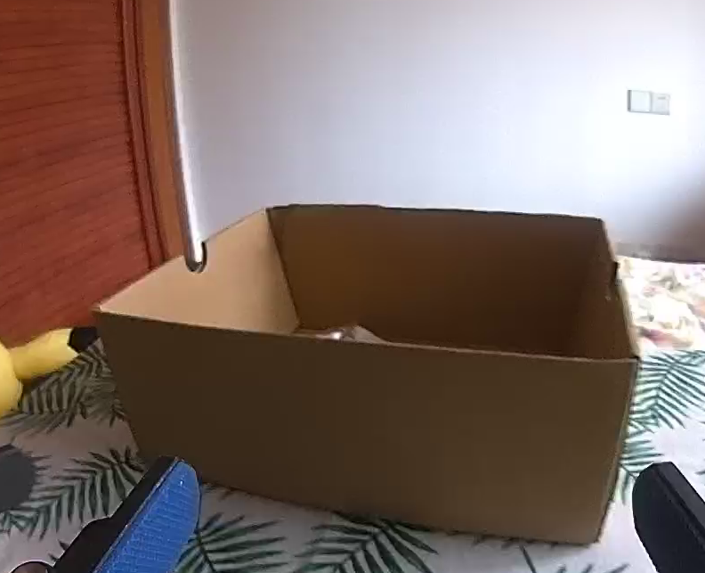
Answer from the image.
**Where along the depth axis is the spot at pixel (93,413), counting from the camera?
(1) 639 millimetres
(2) 281 millimetres
(3) 424 millimetres**
(3)

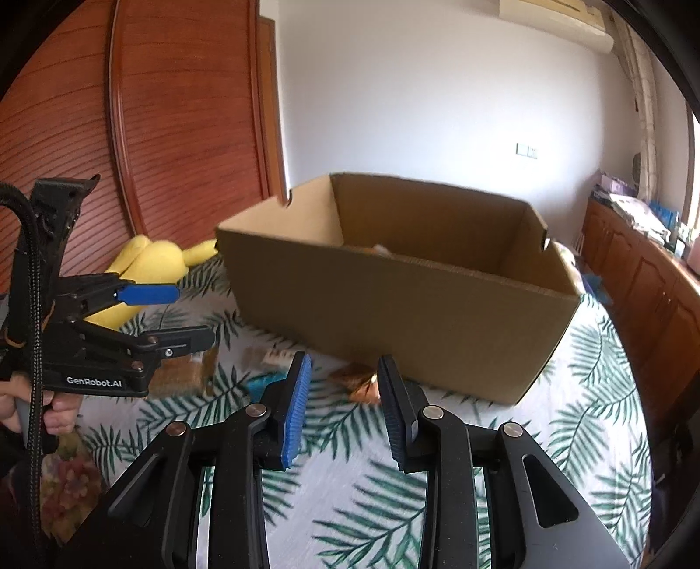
**Where along the depth axis is the spot at pixel (512,181), counting from the camera?
(1) 3284 millimetres
(2) 1543 millimetres
(3) 14875 millimetres
(4) 6989 millimetres**
(2)

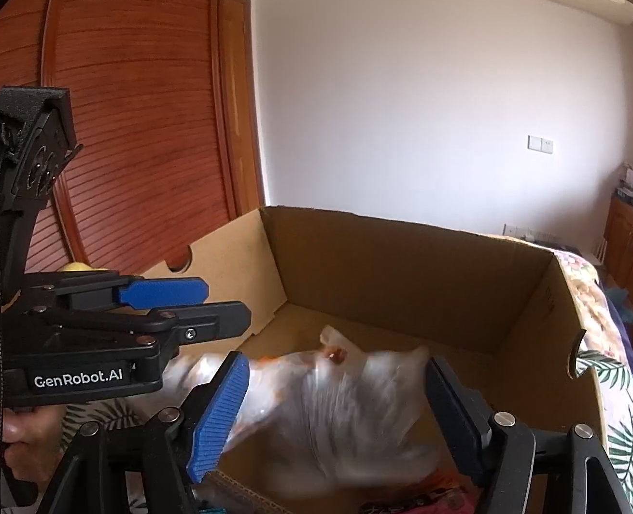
**Where along the depth axis is the spot at pixel (341,207), counting from the camera?
(1) 213 millimetres
(2) 982 millimetres
(3) 457 millimetres
(4) 2110 millimetres**
(4)

